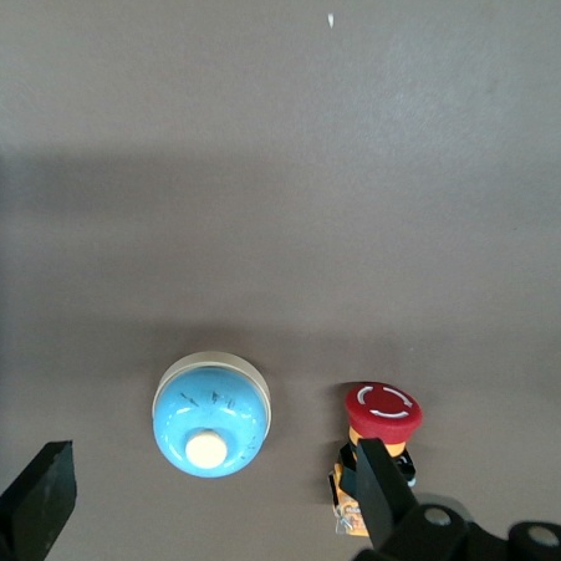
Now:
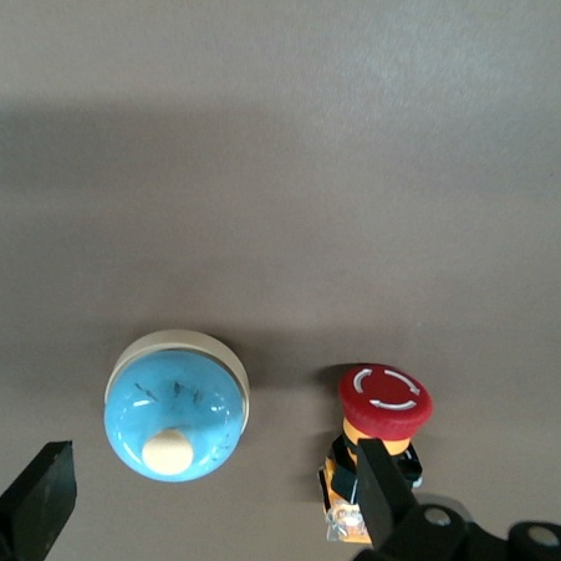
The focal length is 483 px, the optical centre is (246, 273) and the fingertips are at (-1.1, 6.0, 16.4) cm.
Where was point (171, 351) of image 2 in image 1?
[208, 368]
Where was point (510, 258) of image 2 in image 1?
[486, 294]
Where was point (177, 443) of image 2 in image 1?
[214, 442]
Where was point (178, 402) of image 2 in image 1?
[215, 408]
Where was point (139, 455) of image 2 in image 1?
[182, 453]
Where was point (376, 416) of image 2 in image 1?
[375, 422]
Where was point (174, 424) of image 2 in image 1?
[212, 427]
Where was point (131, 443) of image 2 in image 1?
[175, 443]
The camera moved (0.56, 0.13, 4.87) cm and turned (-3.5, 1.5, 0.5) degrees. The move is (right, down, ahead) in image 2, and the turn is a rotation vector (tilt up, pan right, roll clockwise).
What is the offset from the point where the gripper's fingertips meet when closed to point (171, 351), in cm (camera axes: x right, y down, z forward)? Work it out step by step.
Match in image 1: (208, 368)
Lens distortion: small
Corrected for the turn = (208, 368) rotated by (3.5, -1.5, -0.5) degrees = (196, 338)
Disparity in x = 196 - 171 = 25 px
Pixels from centre = 196 - 246 = -50 px
Depth = (focal length * move right - pixels from centre * move ahead) / disparity = (483 * 0.56 - (-50) * 4.87) / 25 = (270.48 - (-243.5)) / 25 = 513.98 / 25 = 20.6 cm
Right of the camera = (x - centre x) * depth / focal length = (171 - 246) * 20.6 / 483 = -3.2 cm
Down from the camera = (y - centre y) * depth / focal length = (351 - 273) * 20.6 / 483 = 3.3 cm
Offset = (right, down, depth) - fingertips = (-3.2, 3.3, 20.6) - (-1.1, 6.0, 16.4) = (-2.1, -2.7, 4.2) cm
Between the fingers? no
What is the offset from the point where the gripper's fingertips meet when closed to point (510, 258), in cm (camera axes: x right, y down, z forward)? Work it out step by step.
Match in image 1: (486, 294)
Lens distortion: small
Corrected for the turn = (486, 294) rotated by (3.5, -1.5, -0.5) degrees = (470, 262)
Disparity in x = 470 - 510 = -40 px
Pixels from centre = 470 - 246 = 224 px
Depth = (focal length * move right - pixels from centre * move ahead) / disparity = (483 * 0.56 - 224 * 4.87) / (-40) = (270.48 - 1090.88) / (-40) = -820.4 / (-40) = 20.5 cm
Right of the camera = (x - centre x) * depth / focal length = (510 - 246) * 20.5 / 483 = 11.2 cm
Down from the camera = (y - centre y) * depth / focal length = (258 - 273) * 20.5 / 483 = -0.6 cm
Offset = (right, down, depth) - fingertips = (11.2, -0.6, 20.5) - (-1.1, 6.0, 16.4) = (12.3, -6.6, 4.1) cm
Between the fingers? no
